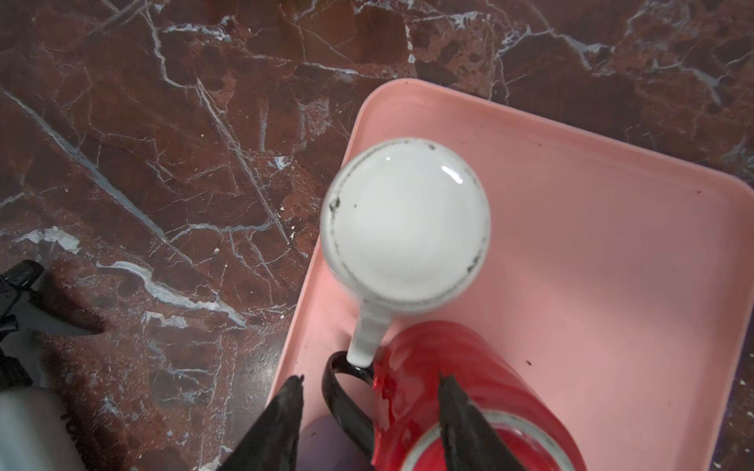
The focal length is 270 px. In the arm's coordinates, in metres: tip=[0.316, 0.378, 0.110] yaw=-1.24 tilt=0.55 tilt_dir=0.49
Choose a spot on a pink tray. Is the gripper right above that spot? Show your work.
Pink tray: pixel (612, 244)
Where the gripper would land: (370, 356)
Gap right in the picture ≈ 0.160 m
Gap up in the picture ≈ 0.052 m
Picture right, in the arm's axes = (cos(yaw), sin(yaw)) = (cos(-1.24), sin(-1.24)) = (0.325, -0.946)
Picture up, in the arm's axes = (-sin(yaw), cos(yaw)) = (0.946, 0.325)
Move = gap right · picture right + gap up · picture up = 0.160 · (0.325, -0.946) + 0.052 · (0.946, 0.325) = (0.101, -0.134) m
New position = tip + move = (0.316, 0.378) + (0.101, -0.134) = (0.417, 0.244) m
Distance to move = √(0.101² + (-0.134)²) = 0.168 m
Lined up (within 0.02 m)? 0.168 ≥ 0.02, so no
